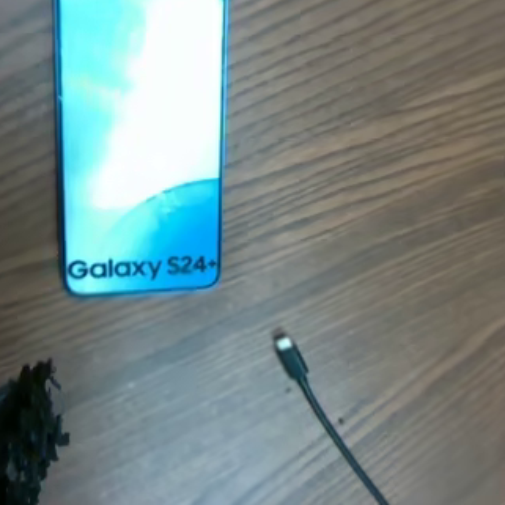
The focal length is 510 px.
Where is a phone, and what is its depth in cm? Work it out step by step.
Location: (142, 0)
Endpoints: (57, 119), (224, 119)
Size in pixels = 224 - 57 = 167 px
Physical size ≈ 7.4 cm
Depth = focal length · physical size / size in pixels = 510 · 7.4 / 167 = 22.6 cm
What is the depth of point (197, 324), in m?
0.272
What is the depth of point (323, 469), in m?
0.318
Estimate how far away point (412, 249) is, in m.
0.316
